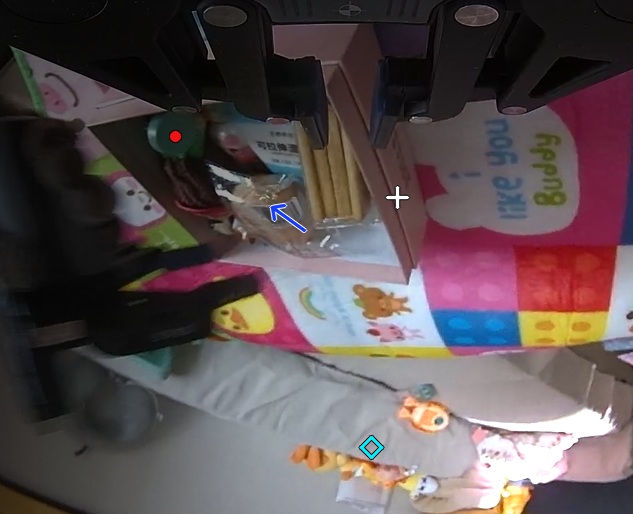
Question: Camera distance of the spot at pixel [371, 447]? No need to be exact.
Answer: The spot at pixel [371, 447] lies at roughly 57 inches from the camera.

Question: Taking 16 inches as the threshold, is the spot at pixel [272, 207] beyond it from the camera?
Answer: No.

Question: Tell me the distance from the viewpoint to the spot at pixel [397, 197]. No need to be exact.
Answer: The spot at pixel [397, 197] appears at a camera distance of 11 inches.

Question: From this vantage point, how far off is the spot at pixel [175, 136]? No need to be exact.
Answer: The spot at pixel [175, 136] has a depth from the camera of 11 inches.

